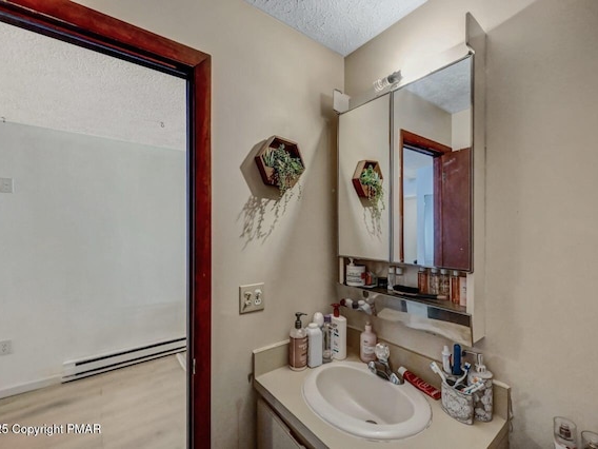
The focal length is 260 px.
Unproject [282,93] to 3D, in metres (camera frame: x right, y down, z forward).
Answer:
(-0.07, -0.58, 1.14)

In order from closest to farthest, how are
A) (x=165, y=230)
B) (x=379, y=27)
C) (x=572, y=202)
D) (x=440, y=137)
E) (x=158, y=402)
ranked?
1. (x=572, y=202)
2. (x=440, y=137)
3. (x=379, y=27)
4. (x=158, y=402)
5. (x=165, y=230)

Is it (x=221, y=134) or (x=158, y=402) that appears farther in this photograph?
(x=158, y=402)

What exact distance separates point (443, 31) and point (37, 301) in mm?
3234

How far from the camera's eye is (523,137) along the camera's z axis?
30.4 inches

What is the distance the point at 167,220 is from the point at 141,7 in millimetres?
2127

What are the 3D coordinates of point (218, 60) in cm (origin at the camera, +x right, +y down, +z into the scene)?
(-30, -62, 99)

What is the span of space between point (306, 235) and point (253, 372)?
24.3 inches

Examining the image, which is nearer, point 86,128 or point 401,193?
point 401,193

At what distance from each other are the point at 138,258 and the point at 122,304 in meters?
0.43

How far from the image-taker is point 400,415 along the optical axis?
916 mm

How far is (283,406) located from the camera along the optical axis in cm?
89

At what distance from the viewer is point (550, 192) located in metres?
0.72

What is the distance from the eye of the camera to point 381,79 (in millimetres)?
1112

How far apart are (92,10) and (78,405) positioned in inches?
96.2

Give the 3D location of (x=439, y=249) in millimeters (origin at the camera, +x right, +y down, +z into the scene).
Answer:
(509, 89, 919)

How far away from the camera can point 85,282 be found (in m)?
2.35

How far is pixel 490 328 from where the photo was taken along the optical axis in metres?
0.84

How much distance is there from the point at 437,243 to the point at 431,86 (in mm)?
580

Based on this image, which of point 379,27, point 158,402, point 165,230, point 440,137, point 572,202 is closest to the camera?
point 572,202

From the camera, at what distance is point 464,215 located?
0.84 metres

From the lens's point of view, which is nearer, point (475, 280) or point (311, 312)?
point (475, 280)

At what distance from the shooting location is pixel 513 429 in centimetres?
78
